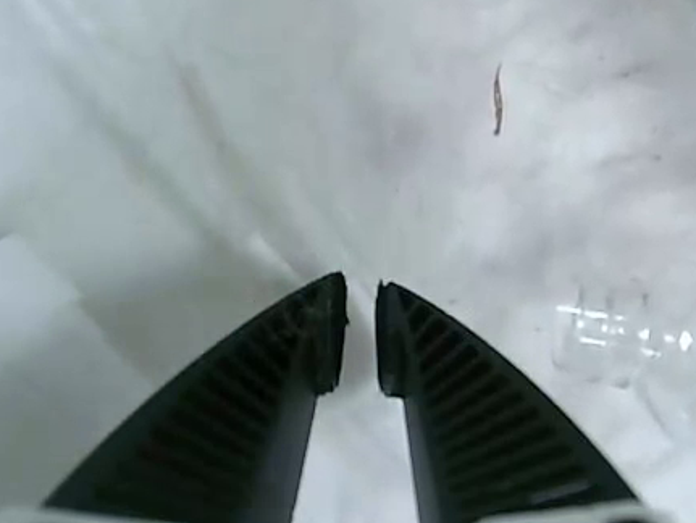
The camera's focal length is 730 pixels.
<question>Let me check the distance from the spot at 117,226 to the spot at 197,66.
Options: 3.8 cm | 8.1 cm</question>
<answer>3.8 cm</answer>
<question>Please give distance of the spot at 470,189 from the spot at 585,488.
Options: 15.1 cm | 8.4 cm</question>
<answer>8.4 cm</answer>
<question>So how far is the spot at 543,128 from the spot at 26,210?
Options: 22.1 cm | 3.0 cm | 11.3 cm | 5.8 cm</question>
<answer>11.3 cm</answer>
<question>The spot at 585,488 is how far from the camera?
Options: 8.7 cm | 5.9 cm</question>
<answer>8.7 cm</answer>
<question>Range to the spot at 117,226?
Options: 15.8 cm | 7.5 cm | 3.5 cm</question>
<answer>15.8 cm</answer>
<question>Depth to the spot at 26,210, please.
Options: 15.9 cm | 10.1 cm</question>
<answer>15.9 cm</answer>
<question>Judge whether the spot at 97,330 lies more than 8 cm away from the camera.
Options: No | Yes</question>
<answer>Yes</answer>
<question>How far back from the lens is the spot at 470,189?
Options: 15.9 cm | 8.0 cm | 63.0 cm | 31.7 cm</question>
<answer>15.9 cm</answer>
